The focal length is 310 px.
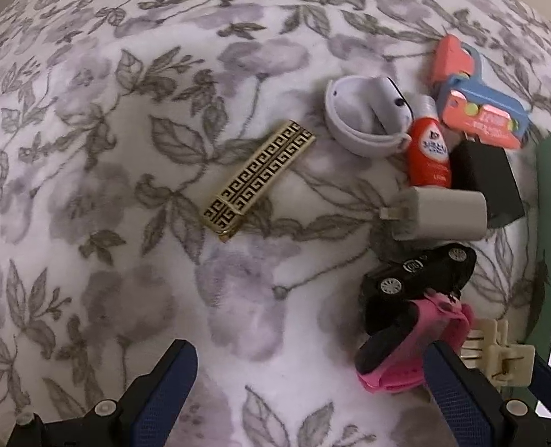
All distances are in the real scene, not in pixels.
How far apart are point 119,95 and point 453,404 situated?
0.278 meters

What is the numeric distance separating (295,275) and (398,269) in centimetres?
5.7

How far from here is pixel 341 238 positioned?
17.7cm

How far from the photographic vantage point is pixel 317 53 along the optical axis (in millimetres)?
217

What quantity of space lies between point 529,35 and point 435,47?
0.186m

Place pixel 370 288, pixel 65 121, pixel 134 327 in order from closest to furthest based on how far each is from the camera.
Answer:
pixel 370 288, pixel 134 327, pixel 65 121

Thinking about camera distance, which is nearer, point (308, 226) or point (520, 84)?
point (308, 226)

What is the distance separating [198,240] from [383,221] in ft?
0.359

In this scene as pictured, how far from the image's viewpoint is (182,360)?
4.01 inches

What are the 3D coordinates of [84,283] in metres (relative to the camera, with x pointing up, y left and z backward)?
(-0.035, 0.125, -0.174)

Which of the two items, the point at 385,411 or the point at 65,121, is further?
the point at 65,121

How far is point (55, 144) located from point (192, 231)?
0.503 ft

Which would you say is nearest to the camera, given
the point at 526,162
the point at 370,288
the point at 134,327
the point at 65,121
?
the point at 370,288

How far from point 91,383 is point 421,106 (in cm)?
28.3

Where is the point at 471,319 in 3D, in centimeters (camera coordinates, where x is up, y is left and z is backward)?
(-4.7, -9.9, -13.2)

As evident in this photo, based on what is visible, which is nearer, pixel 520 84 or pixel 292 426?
pixel 292 426

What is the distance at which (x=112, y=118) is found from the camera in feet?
0.679

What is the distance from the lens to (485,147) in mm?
165

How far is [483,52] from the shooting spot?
8.73 inches

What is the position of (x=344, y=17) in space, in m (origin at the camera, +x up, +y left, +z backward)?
(0.185, -0.054, -0.228)

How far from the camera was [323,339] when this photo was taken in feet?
0.531

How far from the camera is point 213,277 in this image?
173 millimetres

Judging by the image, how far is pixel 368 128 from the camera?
0.645 ft
